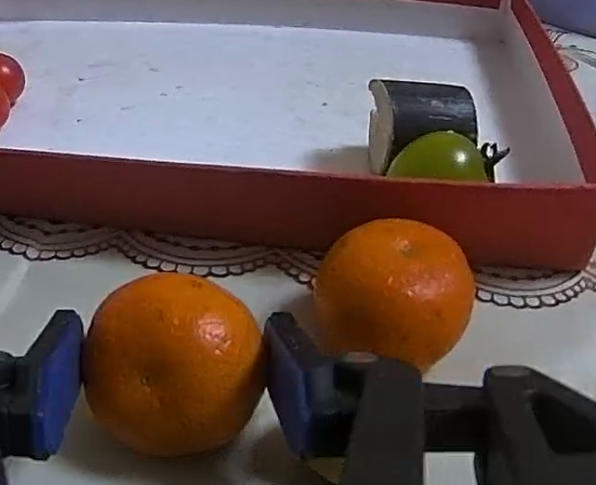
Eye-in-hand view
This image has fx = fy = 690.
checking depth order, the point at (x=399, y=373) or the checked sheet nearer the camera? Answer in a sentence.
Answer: No checked sheet in view, so I can't say.
I'd like the distance from the camera to the dark cut chunk. Answer in a sentence.
Answer: That's 9.3 in.
Estimate depth: the point at (x=136, y=71). Tell me briefly.
Answer: 12.9 in or so.
